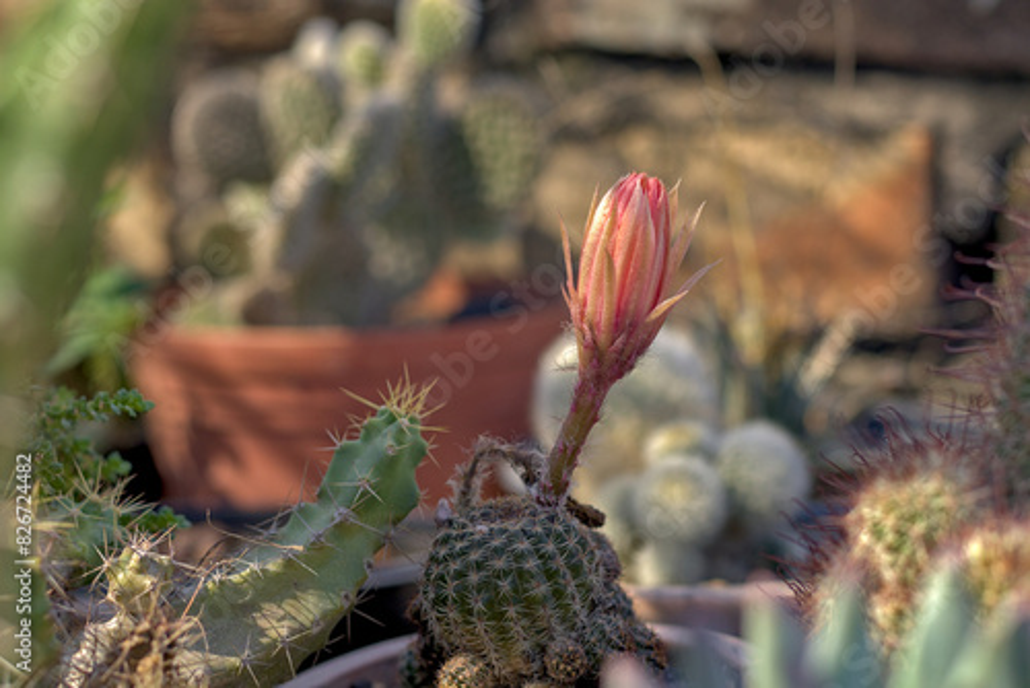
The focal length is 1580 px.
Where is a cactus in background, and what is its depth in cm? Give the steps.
Location: (678, 466)
Edge pixels: (548, 351), (777, 553)
Size in the image = √((777 - 548)² + (553 - 351)²) = 305 px
True size ≈ 13.8 cm
Depth = focal length · true size / size in the image = 1580 · 13.8 / 305 = 71.5 cm
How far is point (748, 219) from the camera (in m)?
0.962
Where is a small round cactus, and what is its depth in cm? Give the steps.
Location: (627, 404)
Edge pixels: (534, 433), (709, 375)
Size in the image = √((709 - 534)² + (433 - 375)²) = 184 px
True size ≈ 8.8 cm
Depth = focal length · true size / size in the image = 1580 · 8.8 / 184 = 75.6 cm
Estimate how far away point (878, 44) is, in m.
0.903
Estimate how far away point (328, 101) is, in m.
0.855
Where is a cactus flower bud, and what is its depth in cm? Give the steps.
Location: (619, 301)
Edge pixels: (557, 499), (651, 178)
Size in the image = √((651 - 557)² + (499 - 178)²) = 334 px
True size ≈ 9.5 cm
Depth = focal length · true size / size in the image = 1580 · 9.5 / 334 = 44.9 cm
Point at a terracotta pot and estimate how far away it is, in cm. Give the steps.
Location: (297, 398)
Edge pixels: (149, 427), (536, 361)
Size in the image = √((536 - 149)² + (427 - 361)²) = 393 px
True size ≈ 20.5 cm
Depth = focal length · true size / size in the image = 1580 · 20.5 / 393 = 82.4 cm
